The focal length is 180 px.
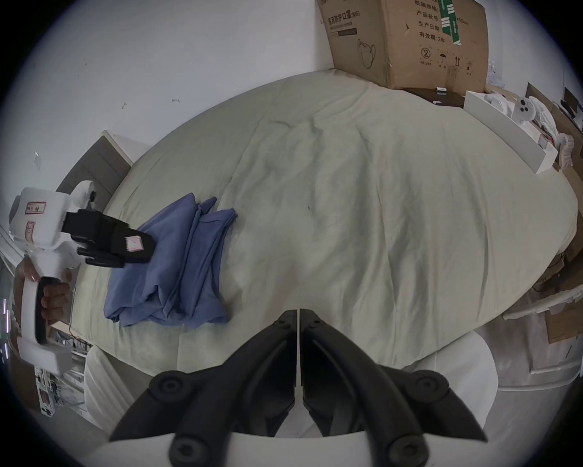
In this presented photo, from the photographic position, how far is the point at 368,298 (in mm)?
139

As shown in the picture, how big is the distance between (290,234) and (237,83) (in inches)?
41.88

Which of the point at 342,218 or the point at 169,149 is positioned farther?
the point at 169,149

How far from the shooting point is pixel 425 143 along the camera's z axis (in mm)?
219

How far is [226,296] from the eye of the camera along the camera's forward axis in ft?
0.58

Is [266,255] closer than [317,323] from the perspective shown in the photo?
No

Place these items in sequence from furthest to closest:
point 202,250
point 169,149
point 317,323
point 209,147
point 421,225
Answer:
point 169,149, point 209,147, point 202,250, point 421,225, point 317,323

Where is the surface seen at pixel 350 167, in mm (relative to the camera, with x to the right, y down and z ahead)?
(79, -91, 228)

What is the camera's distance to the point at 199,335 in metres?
0.16

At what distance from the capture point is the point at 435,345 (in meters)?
0.10

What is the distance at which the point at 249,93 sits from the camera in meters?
0.72

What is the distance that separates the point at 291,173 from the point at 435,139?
0.26 metres

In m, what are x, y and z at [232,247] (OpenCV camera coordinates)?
(-0.071, 0.017, 0.210)

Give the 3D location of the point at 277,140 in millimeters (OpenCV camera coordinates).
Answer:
(-29, -181, 322)

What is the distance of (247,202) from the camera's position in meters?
0.24

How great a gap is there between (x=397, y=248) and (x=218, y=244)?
0.664 ft

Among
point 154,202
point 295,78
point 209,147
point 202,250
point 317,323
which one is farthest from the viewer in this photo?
point 295,78

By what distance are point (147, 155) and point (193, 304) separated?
1.12 m

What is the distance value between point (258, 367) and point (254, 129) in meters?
0.46

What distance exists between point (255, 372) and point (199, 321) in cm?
14.7

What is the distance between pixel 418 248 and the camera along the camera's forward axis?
146mm

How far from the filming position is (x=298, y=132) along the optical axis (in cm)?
31.8

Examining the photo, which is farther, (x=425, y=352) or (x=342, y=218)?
(x=342, y=218)
